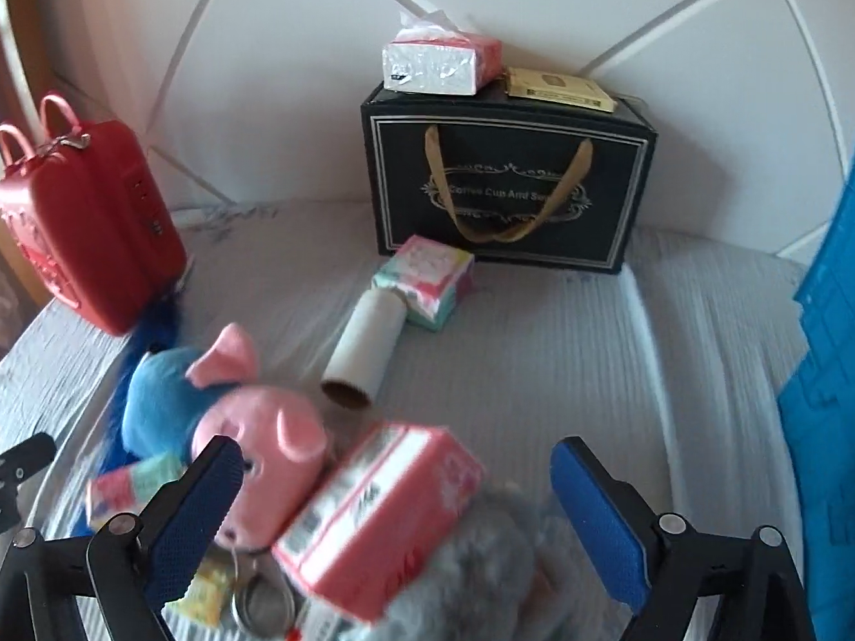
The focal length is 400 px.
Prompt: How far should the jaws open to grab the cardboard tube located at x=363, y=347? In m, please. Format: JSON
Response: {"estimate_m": 0.044}

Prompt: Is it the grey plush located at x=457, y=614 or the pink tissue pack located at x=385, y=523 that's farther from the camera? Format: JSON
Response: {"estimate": "pink tissue pack"}

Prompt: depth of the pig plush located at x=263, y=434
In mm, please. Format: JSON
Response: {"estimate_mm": 226}

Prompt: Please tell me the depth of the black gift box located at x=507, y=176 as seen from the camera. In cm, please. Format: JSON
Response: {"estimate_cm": 33.8}

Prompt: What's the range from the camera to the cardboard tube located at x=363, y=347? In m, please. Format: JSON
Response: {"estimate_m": 0.316}

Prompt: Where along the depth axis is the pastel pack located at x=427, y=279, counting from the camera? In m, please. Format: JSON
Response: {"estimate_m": 0.347}

